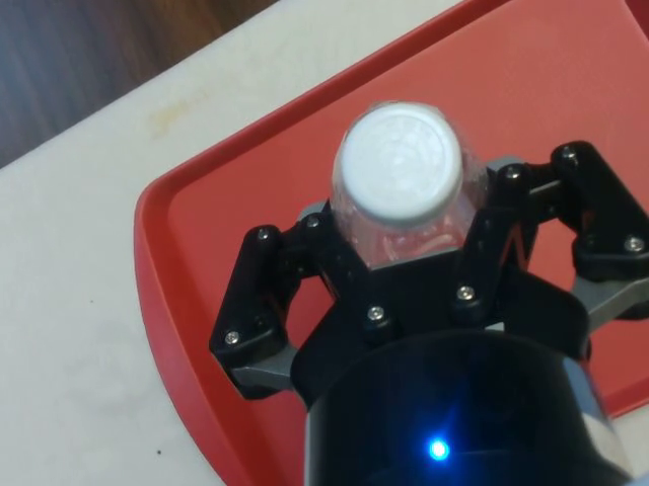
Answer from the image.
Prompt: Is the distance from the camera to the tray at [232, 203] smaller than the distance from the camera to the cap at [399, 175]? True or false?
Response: false

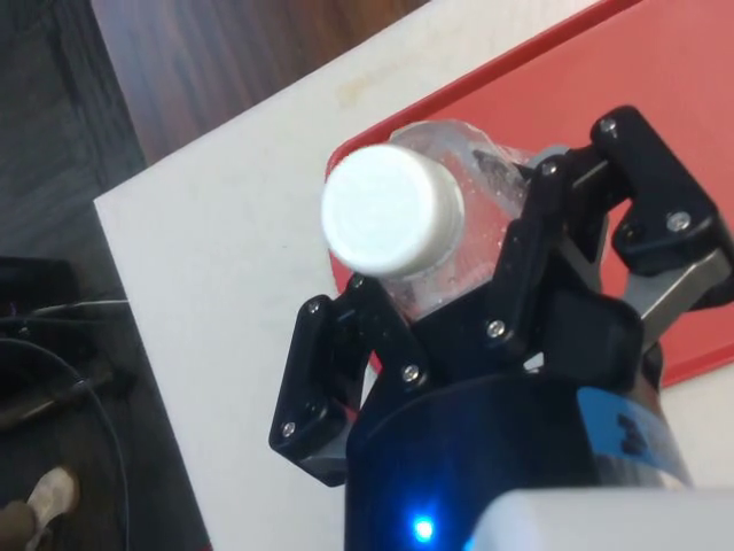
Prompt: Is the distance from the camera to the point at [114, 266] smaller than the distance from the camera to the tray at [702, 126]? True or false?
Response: false

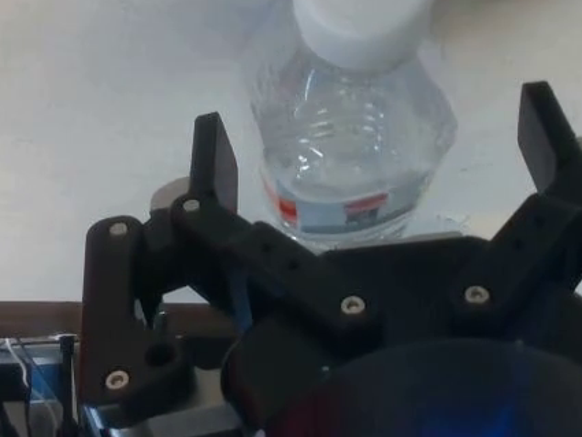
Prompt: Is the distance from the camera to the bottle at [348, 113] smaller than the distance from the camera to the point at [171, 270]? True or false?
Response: false

